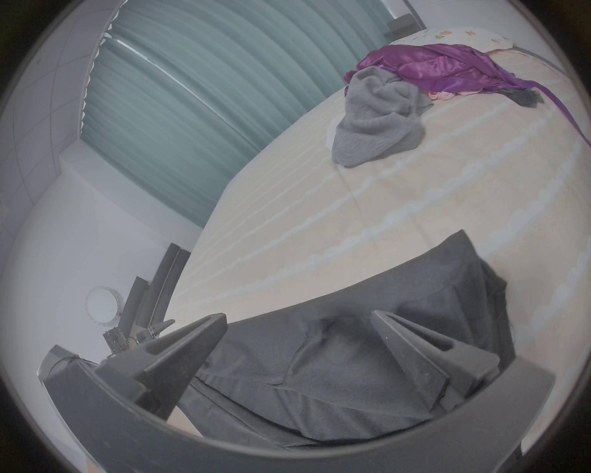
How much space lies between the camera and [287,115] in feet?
3.824

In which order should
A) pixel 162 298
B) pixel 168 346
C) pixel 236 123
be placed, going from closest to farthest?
pixel 168 346 → pixel 236 123 → pixel 162 298

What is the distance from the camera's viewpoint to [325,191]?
273mm

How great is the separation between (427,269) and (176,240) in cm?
261.1

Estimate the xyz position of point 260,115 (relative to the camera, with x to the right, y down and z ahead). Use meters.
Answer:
(-0.302, -1.053, 1.161)

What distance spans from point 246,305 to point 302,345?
14.8 cm

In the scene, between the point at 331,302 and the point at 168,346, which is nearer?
the point at 168,346

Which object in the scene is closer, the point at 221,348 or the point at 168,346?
the point at 168,346

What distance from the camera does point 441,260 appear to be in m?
0.099

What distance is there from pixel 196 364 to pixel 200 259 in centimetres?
69.7

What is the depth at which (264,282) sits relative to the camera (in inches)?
10.11

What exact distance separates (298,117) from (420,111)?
1270 millimetres

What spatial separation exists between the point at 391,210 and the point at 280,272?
17.7 cm

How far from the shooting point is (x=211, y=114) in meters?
1.128

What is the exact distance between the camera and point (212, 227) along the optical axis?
2.607 feet

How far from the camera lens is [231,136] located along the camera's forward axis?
131.0 cm

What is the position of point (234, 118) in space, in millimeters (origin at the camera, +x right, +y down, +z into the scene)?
(-542, -1058, 1178)

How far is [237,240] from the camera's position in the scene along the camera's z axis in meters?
0.433

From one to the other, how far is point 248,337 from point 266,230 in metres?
0.213

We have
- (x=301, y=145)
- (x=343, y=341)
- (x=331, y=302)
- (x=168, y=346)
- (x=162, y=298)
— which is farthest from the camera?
(x=162, y=298)

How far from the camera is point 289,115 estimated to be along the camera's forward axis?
1.165 metres

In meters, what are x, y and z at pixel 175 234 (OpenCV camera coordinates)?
(-1.740, -0.035, 1.999)

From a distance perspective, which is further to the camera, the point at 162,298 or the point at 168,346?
the point at 162,298
